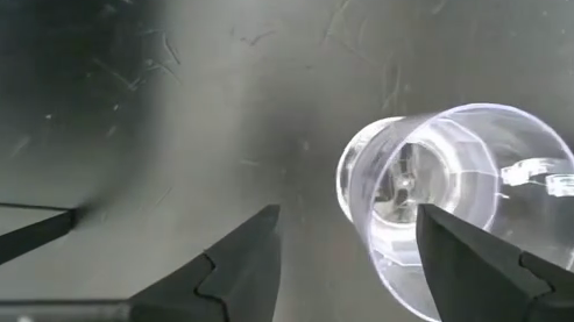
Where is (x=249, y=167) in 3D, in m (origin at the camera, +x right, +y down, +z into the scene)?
(-0.019, 0.004, 0.203)

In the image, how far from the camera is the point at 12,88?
7.76 inches

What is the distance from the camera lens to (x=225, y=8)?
0.195m

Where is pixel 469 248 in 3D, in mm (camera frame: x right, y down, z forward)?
(37, 18, 73)

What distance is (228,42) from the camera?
197 millimetres

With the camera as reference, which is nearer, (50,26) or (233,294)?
(233,294)

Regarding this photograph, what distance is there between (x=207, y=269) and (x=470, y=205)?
5.98 inches

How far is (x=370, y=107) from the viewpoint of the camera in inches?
7.90

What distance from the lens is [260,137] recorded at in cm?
20.1

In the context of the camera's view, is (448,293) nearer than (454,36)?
Yes

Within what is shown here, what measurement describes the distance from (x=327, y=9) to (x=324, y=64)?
28mm

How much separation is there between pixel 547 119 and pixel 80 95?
0.832 feet

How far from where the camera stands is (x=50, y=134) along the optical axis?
199 millimetres

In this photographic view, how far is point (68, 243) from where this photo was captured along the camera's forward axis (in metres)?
0.205

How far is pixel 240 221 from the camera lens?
205 millimetres

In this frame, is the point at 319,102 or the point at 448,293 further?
the point at 319,102

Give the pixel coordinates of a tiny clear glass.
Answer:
(459,195)

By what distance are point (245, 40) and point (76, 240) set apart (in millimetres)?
137
